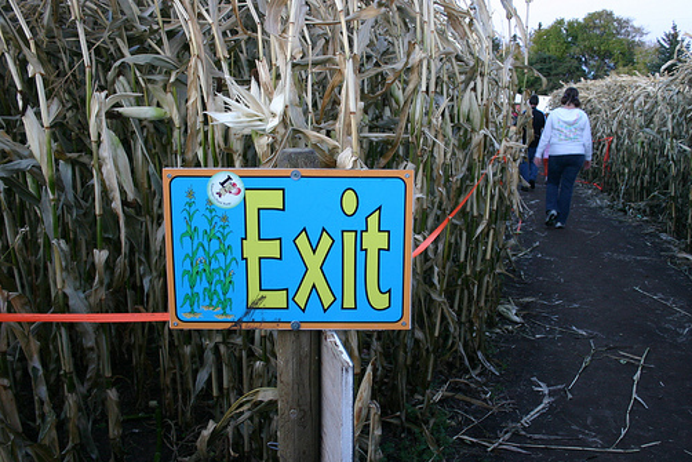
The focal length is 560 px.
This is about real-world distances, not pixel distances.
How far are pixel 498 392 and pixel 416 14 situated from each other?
226 cm

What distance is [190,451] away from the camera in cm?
261

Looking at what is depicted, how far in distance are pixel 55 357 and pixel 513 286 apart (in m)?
4.15

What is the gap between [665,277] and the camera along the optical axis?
18.4 ft

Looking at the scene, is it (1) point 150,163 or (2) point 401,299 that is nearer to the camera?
(2) point 401,299

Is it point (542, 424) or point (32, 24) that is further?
point (542, 424)

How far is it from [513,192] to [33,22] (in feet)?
9.32

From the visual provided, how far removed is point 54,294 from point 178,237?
0.98 m

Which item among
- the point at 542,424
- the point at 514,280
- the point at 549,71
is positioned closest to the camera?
the point at 542,424

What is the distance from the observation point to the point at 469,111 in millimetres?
3251

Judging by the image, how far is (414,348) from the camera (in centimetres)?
310

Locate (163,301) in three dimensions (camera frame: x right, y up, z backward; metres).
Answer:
(-0.79, -0.31, -2.49)

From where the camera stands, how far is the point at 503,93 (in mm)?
3885

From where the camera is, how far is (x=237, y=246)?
137 cm

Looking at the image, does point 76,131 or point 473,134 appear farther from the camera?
point 473,134

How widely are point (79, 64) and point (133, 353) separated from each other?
4.58ft

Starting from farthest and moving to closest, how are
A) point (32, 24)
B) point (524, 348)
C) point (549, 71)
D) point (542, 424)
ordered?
point (549, 71) → point (524, 348) → point (542, 424) → point (32, 24)

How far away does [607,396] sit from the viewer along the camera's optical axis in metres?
3.40

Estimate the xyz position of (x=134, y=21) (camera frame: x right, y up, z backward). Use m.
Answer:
(-0.86, 0.86, -2.34)

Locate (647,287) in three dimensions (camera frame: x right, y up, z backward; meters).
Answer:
(2.96, -0.56, -5.35)

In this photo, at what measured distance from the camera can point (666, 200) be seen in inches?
297

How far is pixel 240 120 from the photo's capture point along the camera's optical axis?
5.13 ft

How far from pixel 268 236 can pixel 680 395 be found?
323 cm
